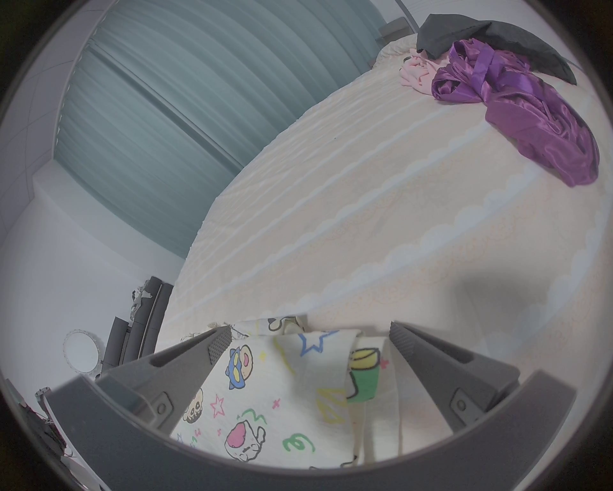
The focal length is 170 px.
What's the z-distance of pixel (438, 200) from the camera? I'd estimate 10.7 centimetres.
From where this photo was taken, how far away is pixel (299, 215)? I'd say 22.8 centimetres.
How far off is pixel (319, 322) from whoever took this picture? 12.4 centimetres from the camera.
Checking: how far is pixel (262, 209) from my camera right now? 33.6 centimetres from the camera.
What's the range from the camera to pixel (327, 301)? Around 13.0 centimetres.
What's the camera's distance to pixel (269, 205)? Estimated at 32.3 centimetres.
